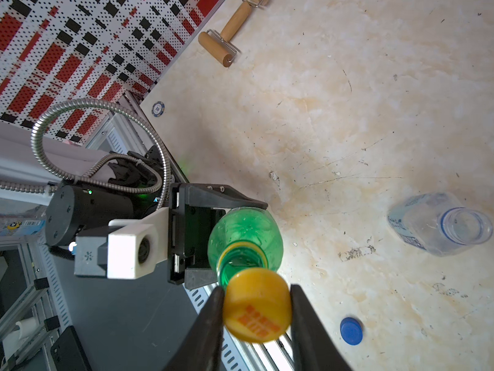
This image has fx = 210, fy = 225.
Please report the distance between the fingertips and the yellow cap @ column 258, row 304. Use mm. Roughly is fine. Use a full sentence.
The gap from the gripper tips to the yellow cap @ column 258, row 304 is around 15 millimeters.
